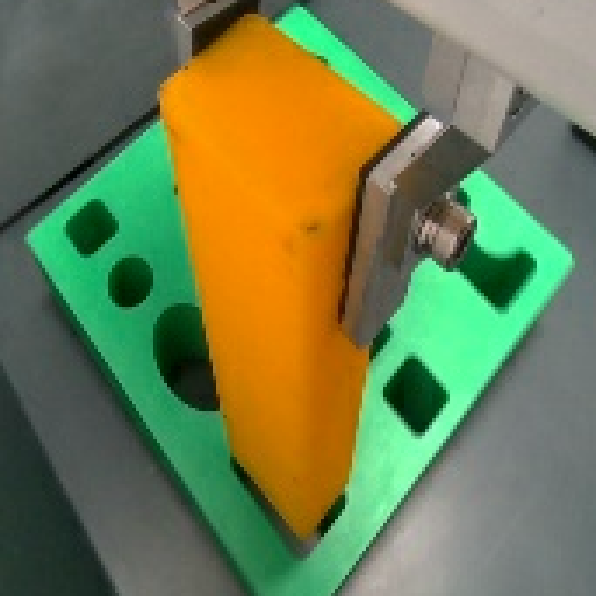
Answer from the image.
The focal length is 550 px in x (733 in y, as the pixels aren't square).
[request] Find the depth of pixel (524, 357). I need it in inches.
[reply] Approximately 14.1 inches.
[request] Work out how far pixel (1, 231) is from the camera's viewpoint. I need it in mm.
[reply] Approximately 373 millimetres.
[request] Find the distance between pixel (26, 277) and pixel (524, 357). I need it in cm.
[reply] Approximately 33.2 centimetres.
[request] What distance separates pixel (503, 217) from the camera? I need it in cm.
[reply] Approximately 33.8 centimetres.
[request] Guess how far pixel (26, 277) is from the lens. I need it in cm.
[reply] Approximately 35.9 centimetres.
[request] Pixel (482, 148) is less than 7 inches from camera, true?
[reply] Yes.
